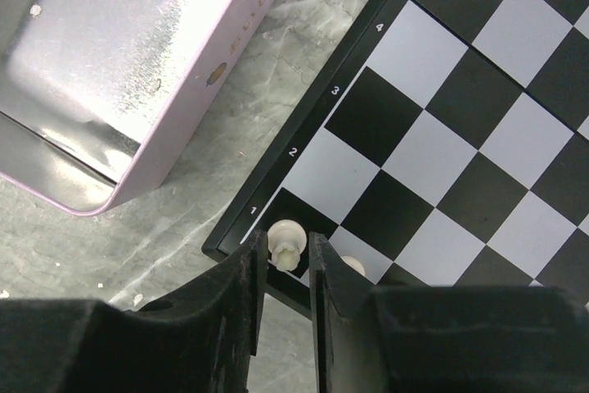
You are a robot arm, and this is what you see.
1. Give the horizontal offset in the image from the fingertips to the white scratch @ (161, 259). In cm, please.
6.6 to the left
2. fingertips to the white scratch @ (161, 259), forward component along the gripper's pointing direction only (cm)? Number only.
0.9
